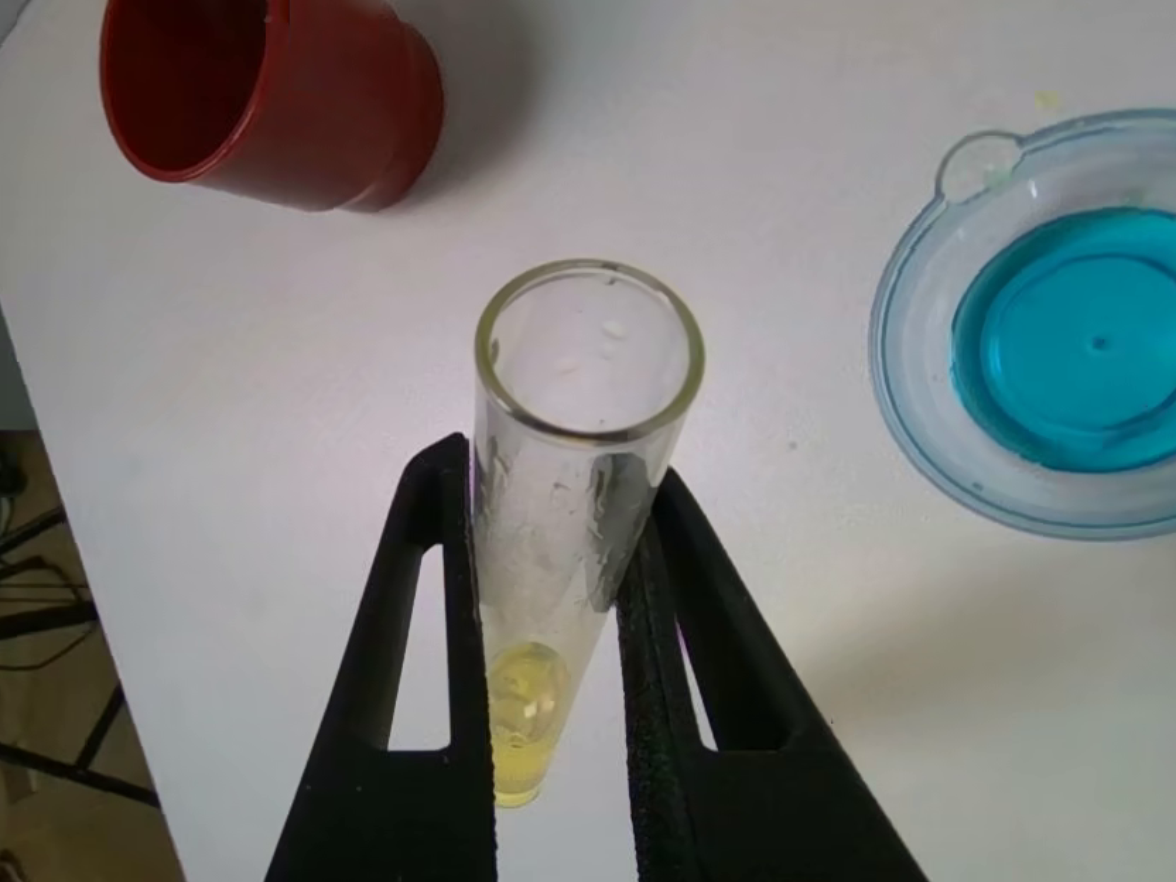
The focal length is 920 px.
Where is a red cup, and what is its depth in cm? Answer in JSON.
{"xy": [272, 93], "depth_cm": 25.9}
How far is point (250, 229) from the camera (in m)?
0.392
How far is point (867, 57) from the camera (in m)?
0.251
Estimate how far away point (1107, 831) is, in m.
0.229
